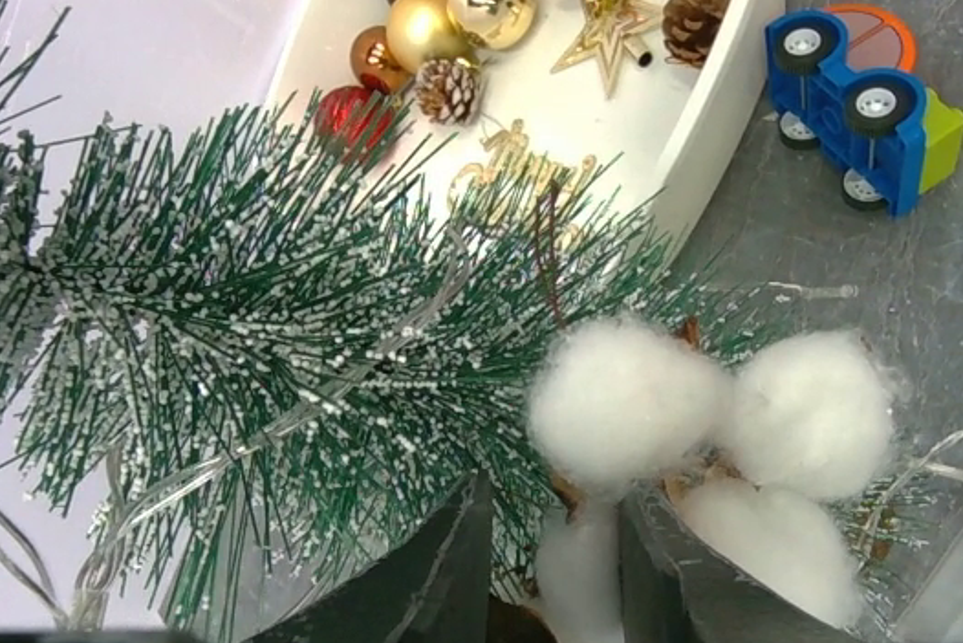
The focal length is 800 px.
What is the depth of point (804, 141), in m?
0.384
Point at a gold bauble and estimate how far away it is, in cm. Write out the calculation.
Position in the image: (425, 39)
Edge pixels: (386, 40), (449, 19)
Span in pixels = √((449 − 386)² + (40 − 19)²) = 66 px
Actual span ≈ 4.6 cm
Depth = focal length × actual span / span in pixels = 800 × 4.6 / 66 = 55.8 cm
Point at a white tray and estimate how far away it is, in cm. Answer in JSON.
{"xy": [652, 121], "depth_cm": 45.0}
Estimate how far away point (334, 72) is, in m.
0.581
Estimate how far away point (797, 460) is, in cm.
14.2
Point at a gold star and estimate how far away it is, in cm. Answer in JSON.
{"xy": [619, 17], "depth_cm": 47.2}
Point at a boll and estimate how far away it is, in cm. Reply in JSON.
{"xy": [808, 420], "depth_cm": 14.2}
